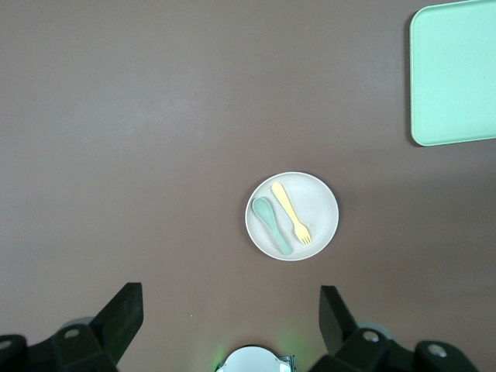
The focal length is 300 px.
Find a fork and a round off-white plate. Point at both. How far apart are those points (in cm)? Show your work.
Fork: at (302, 232), depth ≈ 66.8 cm
Round off-white plate: at (312, 199), depth ≈ 65.6 cm
Offset across the image ≈ 7.7 cm
Depth offset = 66.8 - 65.6 = 1.2 cm
Total distance = √(offset across the image² + depth offset²) = √(7.7² + 1.2²) = 7.8 cm
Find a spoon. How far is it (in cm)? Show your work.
Pixel: (262, 208)
Edge pixels: (257, 197), (285, 254)
Span in pixels = √((285 - 257)² + (254 - 197)²) = 64 px
Real span ≈ 14.6 cm
Distance = focal length × real span / span in pixels = 300 × 14.6 / 64 = 68.4 cm
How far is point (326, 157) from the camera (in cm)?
63.9
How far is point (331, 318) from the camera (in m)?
0.127
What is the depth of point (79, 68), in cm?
60.8
